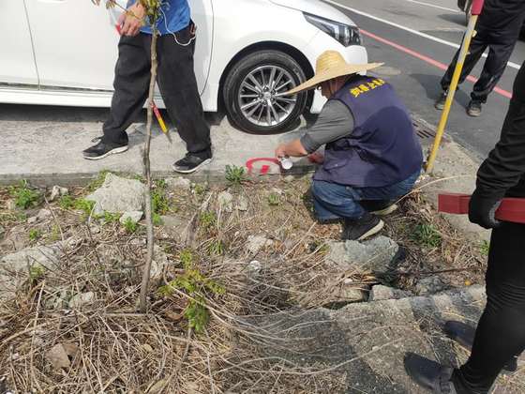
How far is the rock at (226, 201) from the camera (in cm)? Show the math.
Edges: (226, 190), (226, 211)
Actual size ~ 15.2 cm
Size in pixels = 211 - 190 = 21 px
Focal length ~ 420 px
Depth = focal length * actual size / size in pixels = 420 * 15.2 / 21 = 304.0 cm
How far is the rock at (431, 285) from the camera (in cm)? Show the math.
Edges: (415, 291), (446, 284)
Actual size ~ 20.0 cm
Size in pixels = sqrt((446 - 415)**2 + (291 - 284)**2) = 32 px
Depth = focal length * actual size / size in pixels = 420 * 20.0 / 32 = 262.5 cm
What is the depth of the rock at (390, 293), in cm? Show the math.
Edges: (368, 298), (412, 294)
Actual size ~ 25.3 cm
Size in pixels = sqrt((412 - 368)**2 + (298 - 294)**2) = 44 px
Depth = focal length * actual size / size in pixels = 420 * 25.3 / 44 = 241.5 cm
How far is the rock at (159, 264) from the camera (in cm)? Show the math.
Edges: (161, 247), (156, 280)
Actual size ~ 16.8 cm
Size in pixels = sqrt((161 - 156)**2 + (280 - 247)**2) = 33 px
Depth = focal length * actual size / size in pixels = 420 * 16.8 / 33 = 213.8 cm
